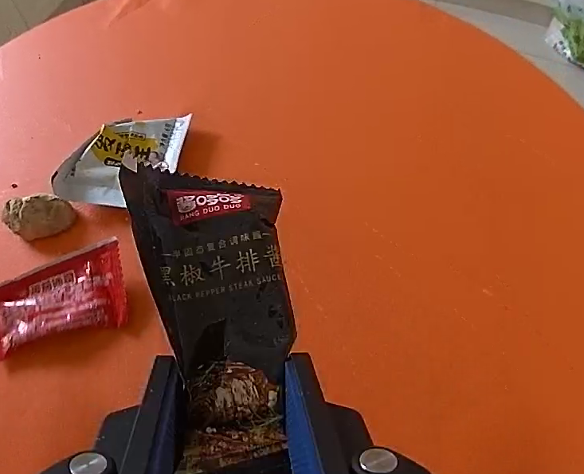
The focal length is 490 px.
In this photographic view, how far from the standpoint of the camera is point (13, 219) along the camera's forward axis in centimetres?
20.9

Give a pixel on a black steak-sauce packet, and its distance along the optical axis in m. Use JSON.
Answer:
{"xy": [222, 277], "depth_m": 0.113}

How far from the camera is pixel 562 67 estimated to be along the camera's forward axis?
1.148 meters

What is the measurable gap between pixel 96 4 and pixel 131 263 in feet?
0.741

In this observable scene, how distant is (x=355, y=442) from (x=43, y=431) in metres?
0.144

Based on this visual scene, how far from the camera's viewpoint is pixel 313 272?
19.0 cm

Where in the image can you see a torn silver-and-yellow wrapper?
(115, 154)

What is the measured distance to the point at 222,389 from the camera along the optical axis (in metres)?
0.106

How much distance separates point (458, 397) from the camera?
16.0 cm

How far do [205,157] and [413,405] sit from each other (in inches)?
5.59

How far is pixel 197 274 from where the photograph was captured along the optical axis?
0.111 metres

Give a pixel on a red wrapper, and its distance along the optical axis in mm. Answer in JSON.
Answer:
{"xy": [55, 305], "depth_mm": 190}

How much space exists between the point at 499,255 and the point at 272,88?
136 millimetres

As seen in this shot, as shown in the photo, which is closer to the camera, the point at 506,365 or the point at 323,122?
the point at 506,365

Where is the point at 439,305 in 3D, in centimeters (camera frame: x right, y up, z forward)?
(5.6, -2.5, 17.7)

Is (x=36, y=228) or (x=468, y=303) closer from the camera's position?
(x=468, y=303)

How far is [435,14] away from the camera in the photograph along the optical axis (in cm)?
25.9

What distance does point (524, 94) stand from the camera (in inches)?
8.82

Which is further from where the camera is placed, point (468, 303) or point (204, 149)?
point (204, 149)

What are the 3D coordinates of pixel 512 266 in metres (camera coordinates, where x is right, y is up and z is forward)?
(0.088, -0.011, 0.181)
